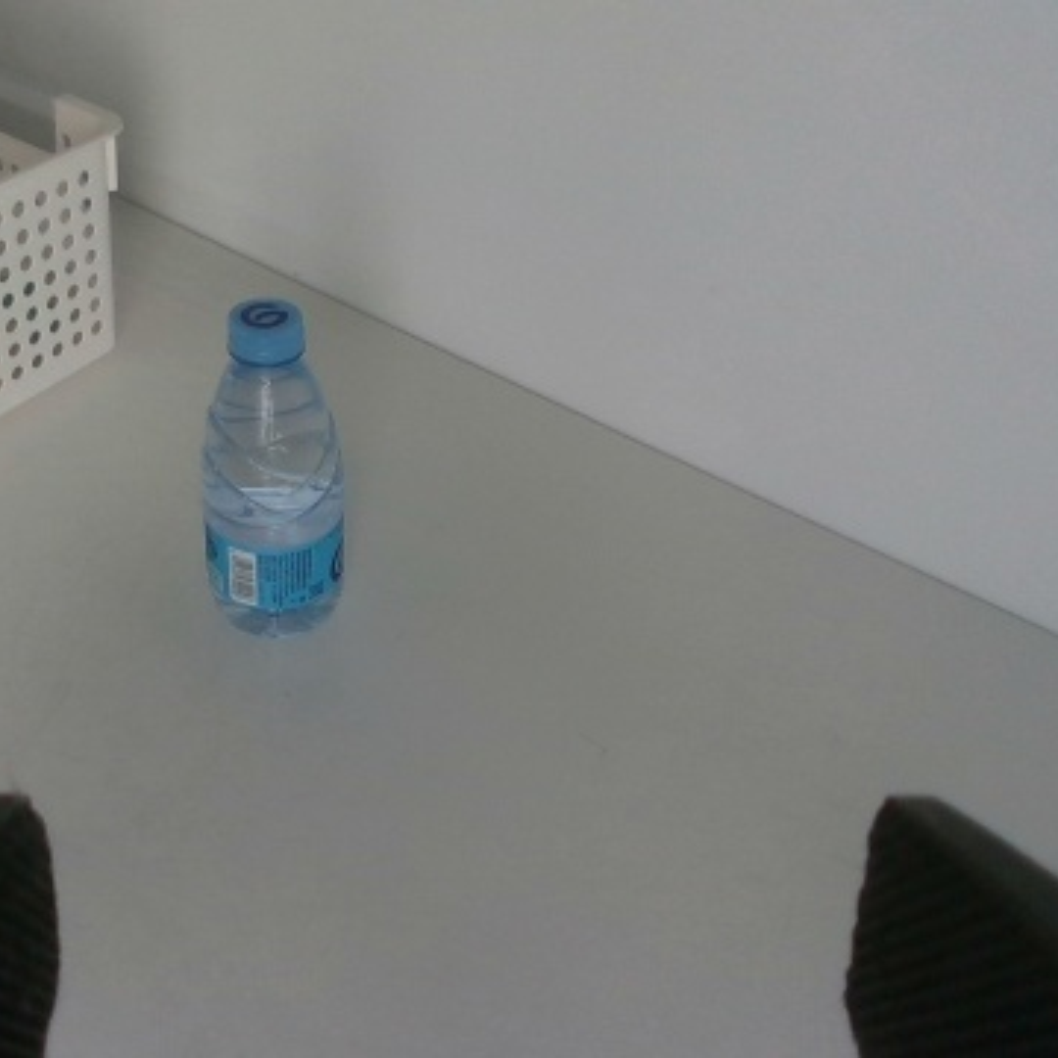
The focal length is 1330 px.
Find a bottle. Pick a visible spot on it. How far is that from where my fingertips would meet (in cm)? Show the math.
Where the fingertips would meet: pixel (466, 882), depth ≈ 11.9 cm
Bottle: pixel (268, 451), depth ≈ 56.8 cm
Forward = object depth − fingertip depth = 56.8 − 11.9 = 44.9 cm
Right of the fingertips ≈ -5.9 cm
Down from the fingertips ≈ -6.5 cm
Straight-line distance = √(forward² + right² + down²) = √(44.9² + (-5.9)² + (-6.5)²) = 45.8 cm
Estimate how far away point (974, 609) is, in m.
0.663
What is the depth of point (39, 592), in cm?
65.7
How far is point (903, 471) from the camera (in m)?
0.664
